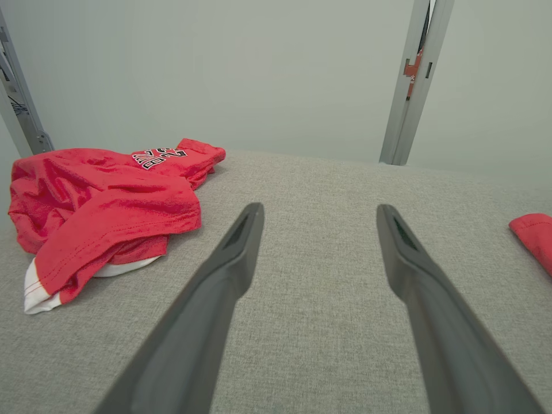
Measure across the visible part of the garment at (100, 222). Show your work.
Real size ≈ 15.2 cm
Opposite edges: (18, 236), (199, 207)
Size in the image = √((199 - 18)² + (236 - 207)²) = 183 px
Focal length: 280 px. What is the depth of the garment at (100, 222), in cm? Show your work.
Distance = focal length · real size / size in the image = 280 · 15.2 / 183 = 23.3 cm
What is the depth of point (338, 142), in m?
0.749
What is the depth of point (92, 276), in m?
0.205
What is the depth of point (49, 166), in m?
0.255
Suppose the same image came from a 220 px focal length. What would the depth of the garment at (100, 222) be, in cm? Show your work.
Distance = focal length · real size / size in the image = 220 · 15.2 / 183 = 18.3 cm
